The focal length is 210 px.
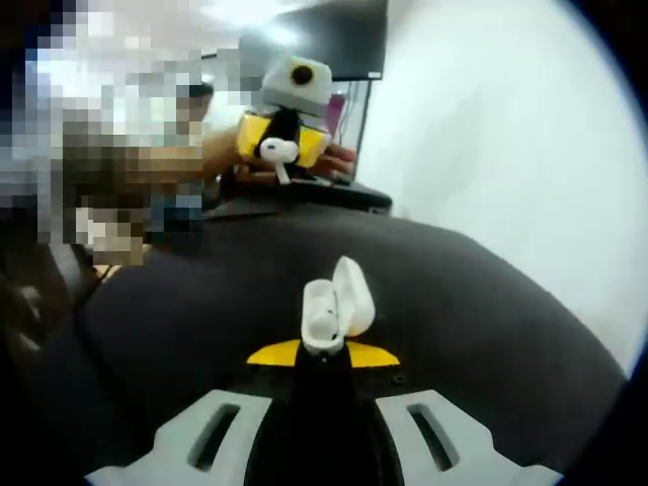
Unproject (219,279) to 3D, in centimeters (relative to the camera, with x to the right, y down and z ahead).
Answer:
(-9.3, 3.1, 17.3)

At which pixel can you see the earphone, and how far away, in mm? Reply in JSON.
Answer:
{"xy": [277, 154], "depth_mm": 106}

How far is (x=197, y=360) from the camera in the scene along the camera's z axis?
9.2 centimetres

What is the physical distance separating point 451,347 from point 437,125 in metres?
0.958

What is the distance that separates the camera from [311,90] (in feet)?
0.589

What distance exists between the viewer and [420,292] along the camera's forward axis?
21.2cm

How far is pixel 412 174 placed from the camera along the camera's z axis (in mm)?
1000

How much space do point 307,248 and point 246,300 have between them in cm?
13.3

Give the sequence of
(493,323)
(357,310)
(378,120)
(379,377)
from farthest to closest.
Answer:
(378,120)
(493,323)
(357,310)
(379,377)

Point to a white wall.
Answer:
(505, 131)

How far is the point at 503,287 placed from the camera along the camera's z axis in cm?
25.2

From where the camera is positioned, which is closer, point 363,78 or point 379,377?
point 379,377

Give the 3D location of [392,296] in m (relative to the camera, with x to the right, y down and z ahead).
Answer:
(0.066, 0.050, 0.197)

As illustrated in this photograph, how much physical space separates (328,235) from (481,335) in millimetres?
260

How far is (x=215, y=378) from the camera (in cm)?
8.6

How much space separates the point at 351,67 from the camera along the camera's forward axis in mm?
423

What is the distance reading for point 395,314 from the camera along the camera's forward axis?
0.169 m

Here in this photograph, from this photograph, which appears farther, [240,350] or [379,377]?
[240,350]

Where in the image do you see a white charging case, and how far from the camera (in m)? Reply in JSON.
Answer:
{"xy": [326, 309], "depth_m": 0.106}

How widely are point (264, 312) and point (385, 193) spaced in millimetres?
1350

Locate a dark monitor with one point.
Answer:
(324, 35)
